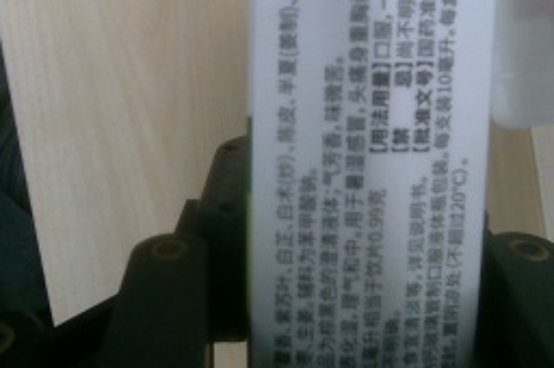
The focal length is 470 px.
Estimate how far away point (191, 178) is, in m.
0.204
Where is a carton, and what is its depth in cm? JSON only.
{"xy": [375, 128], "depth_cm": 6.2}
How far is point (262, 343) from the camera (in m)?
0.068
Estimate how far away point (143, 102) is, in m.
0.201
